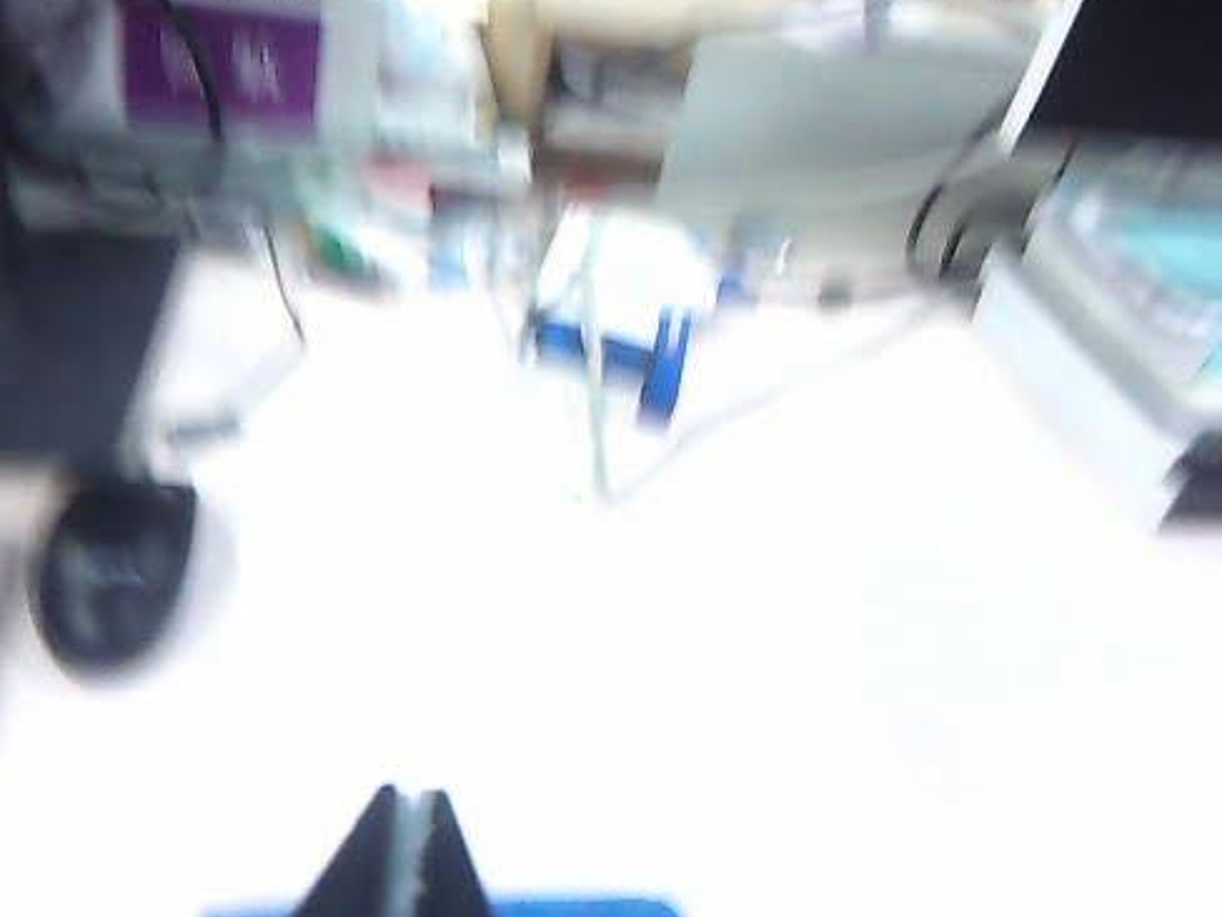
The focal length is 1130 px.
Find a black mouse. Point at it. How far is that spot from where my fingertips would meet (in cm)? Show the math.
Where the fingertips would meet: pixel (411, 802), depth ~ 9.5 cm
Black mouse: pixel (108, 575), depth ~ 44.5 cm
Forward = object depth - fingertip depth = 44.5 - 9.5 = 35.0 cm
Right of the fingertips ~ -15.2 cm
Down from the fingertips ~ 5.1 cm
Distance = sqrt(forward**2 + right**2 + down**2) = sqrt(35.0**2 + (-15.2)**2 + 5.1**2) = 38.5 cm
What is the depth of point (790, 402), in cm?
68.5
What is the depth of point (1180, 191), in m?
0.78
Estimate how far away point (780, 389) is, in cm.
69.3
